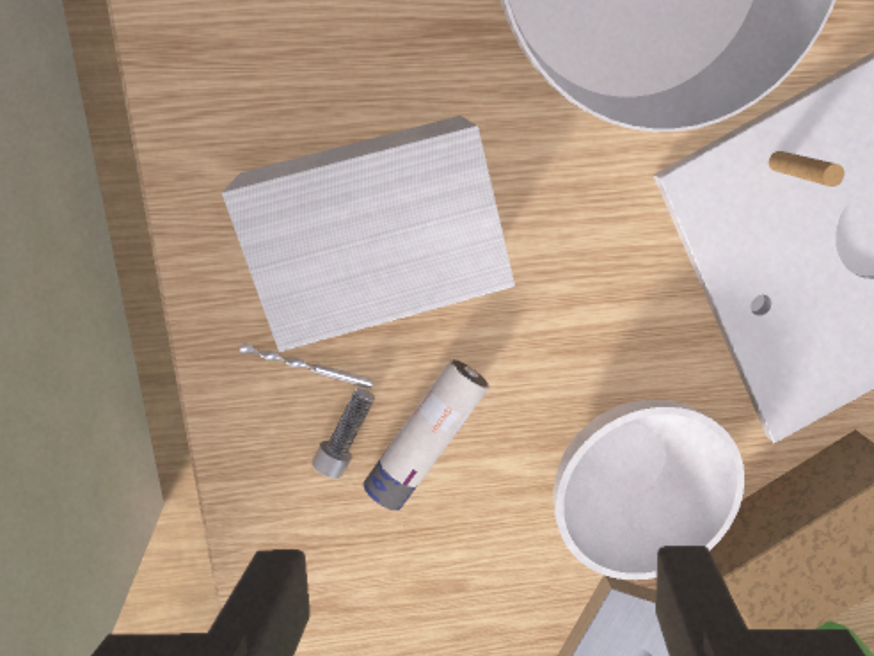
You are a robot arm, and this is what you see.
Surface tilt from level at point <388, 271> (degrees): 0
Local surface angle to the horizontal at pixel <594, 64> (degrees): 0
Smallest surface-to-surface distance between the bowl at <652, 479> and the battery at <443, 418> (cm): 4.4
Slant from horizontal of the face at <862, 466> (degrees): 90
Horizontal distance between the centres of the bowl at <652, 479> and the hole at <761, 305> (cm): 9.6
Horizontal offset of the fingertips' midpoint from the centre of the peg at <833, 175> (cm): 16.6
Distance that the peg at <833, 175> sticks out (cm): 4.2
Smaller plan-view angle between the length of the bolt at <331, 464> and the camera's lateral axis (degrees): 63
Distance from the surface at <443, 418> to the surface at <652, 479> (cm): 11.8
